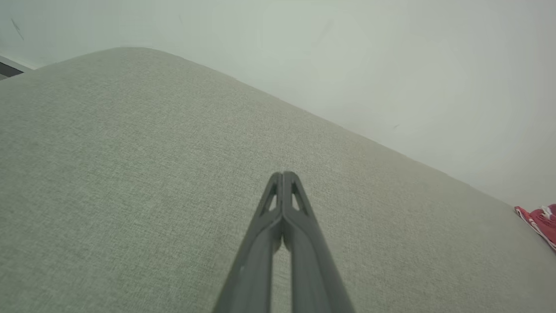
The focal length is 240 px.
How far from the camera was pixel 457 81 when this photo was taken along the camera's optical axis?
0.564 metres

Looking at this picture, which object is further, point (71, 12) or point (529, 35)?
point (71, 12)

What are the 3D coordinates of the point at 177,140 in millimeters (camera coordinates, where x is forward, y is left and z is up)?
(250, 104, 16)

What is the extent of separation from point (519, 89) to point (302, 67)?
1.707ft

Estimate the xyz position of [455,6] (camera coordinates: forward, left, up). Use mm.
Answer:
(496, -369, 313)

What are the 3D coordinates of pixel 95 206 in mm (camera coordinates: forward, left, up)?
(171, 134, -37)

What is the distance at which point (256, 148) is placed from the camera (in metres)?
0.285

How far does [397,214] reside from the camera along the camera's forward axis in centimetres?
28.3

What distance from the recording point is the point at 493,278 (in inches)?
10.24

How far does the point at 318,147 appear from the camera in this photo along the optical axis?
341 mm

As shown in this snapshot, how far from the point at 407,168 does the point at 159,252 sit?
15.65 inches

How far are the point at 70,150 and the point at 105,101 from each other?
0.285 ft

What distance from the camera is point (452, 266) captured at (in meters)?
0.250

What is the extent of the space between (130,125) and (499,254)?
0.485 m

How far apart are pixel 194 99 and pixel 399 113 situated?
0.516 meters

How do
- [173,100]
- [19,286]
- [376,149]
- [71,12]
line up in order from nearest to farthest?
[19,286] → [173,100] → [376,149] → [71,12]

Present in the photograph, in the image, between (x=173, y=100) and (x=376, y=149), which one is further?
(x=376, y=149)

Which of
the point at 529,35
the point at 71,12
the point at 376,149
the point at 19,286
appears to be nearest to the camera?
the point at 19,286

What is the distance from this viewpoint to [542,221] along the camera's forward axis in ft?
1.427

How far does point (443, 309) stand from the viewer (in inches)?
8.09

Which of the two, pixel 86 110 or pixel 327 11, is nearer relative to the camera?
pixel 86 110

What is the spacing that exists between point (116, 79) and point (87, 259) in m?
0.247

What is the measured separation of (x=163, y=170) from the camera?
0.215m
